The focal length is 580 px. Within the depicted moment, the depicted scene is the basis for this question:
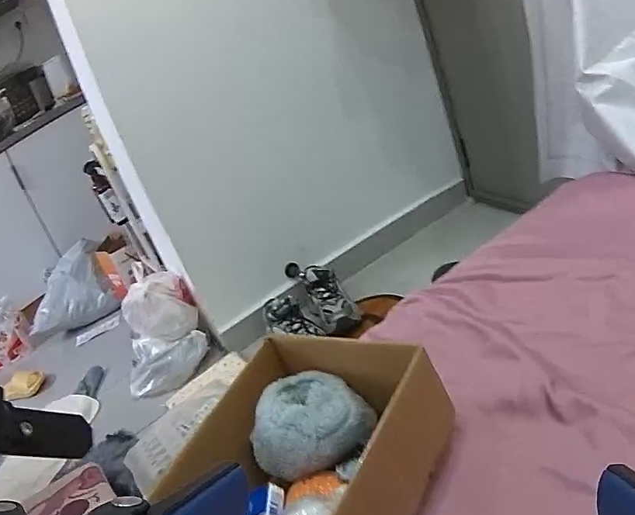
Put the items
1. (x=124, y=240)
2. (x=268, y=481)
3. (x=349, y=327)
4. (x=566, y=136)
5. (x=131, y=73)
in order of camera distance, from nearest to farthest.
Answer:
(x=268, y=481)
(x=566, y=136)
(x=131, y=73)
(x=349, y=327)
(x=124, y=240)

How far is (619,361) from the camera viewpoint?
0.43 meters

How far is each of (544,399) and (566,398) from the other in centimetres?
1.8

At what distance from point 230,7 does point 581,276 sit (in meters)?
1.15

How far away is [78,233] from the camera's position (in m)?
2.42

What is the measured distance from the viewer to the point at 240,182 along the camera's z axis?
4.869 ft

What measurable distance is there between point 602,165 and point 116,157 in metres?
1.13

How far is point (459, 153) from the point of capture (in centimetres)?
179.5

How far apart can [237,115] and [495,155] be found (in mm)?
764

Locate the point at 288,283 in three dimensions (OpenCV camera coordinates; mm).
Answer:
(-81, 71, 1614)

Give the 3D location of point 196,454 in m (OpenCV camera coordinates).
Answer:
(-0.096, 0.146, 0.416)

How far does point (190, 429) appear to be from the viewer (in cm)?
121.0

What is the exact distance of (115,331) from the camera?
194.0 cm

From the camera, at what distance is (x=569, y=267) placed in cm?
56.2

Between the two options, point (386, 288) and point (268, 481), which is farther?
point (386, 288)

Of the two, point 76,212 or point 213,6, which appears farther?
point 76,212

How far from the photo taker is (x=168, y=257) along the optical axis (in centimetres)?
153.6

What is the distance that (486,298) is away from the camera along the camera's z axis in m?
0.57

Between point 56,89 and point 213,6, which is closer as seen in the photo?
point 213,6

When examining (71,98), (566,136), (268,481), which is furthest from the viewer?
(71,98)

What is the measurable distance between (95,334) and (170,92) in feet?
3.37

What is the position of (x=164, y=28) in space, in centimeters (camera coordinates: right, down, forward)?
(-38.1, -55.2, 129.1)

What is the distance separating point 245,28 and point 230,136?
0.914 ft
